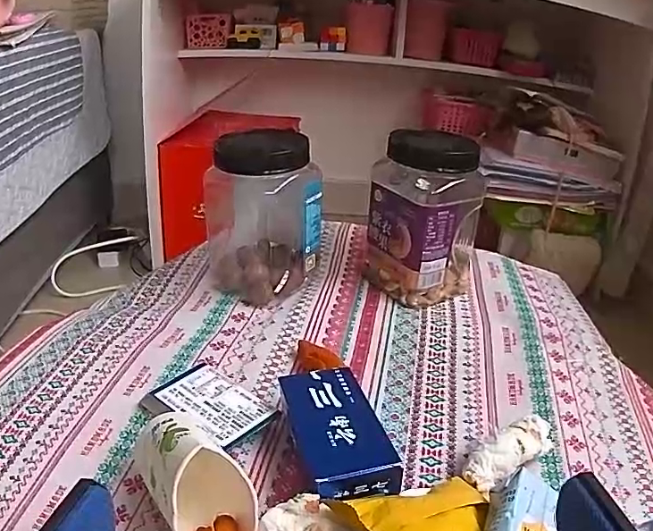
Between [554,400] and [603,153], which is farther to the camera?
[603,153]

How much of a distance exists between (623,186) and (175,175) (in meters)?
0.921

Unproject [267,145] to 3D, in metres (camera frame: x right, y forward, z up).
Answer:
(-0.056, 0.512, 0.115)

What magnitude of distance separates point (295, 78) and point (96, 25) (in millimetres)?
508

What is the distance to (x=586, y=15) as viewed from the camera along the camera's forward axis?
3.847 ft

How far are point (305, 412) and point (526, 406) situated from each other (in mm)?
196

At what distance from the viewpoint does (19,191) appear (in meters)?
0.855

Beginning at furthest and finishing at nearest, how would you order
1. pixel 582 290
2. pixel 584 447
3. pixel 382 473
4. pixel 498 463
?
pixel 582 290 → pixel 584 447 → pixel 498 463 → pixel 382 473

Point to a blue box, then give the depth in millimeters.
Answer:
(339, 434), 336 millimeters

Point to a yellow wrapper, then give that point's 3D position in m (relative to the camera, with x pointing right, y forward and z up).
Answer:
(420, 518), at (0.050, 0.267, -0.134)

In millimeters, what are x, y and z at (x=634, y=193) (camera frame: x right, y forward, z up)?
(640, 1018, 167)

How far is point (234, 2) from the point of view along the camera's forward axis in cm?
118.1

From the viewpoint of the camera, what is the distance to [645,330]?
1033mm

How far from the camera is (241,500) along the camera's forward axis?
28.0 cm

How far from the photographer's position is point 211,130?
44.88 inches

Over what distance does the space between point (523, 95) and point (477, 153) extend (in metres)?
0.656

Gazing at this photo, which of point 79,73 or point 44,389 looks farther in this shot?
point 79,73

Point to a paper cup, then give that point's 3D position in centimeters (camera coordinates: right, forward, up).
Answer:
(201,487), at (-6.8, 27.2, -11.8)

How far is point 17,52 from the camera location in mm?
787

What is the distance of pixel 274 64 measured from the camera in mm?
1305
